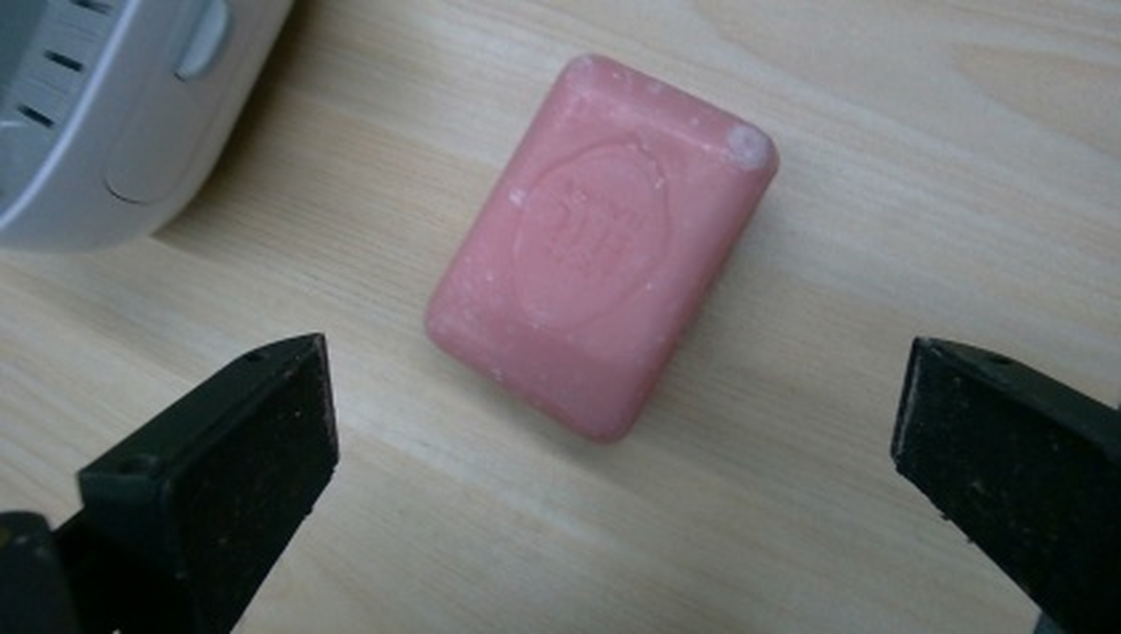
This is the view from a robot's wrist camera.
the pink rectangular soap bar span across (centimetres) = 5
length of the pink rectangular soap bar (centimetres) = 7
distance camera to the pink rectangular soap bar (centimetres) = 12
